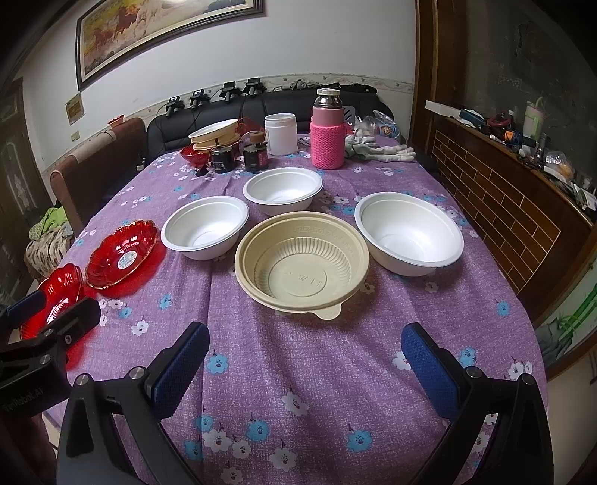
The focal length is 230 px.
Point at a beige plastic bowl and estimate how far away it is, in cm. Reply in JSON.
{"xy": [297, 261], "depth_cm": 30.0}
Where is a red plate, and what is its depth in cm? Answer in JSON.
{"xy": [121, 253], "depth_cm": 32.3}
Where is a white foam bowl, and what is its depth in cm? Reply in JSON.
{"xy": [411, 238], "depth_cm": 32.3}
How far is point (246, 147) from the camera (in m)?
0.492
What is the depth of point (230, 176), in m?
0.487
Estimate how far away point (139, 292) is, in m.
0.265
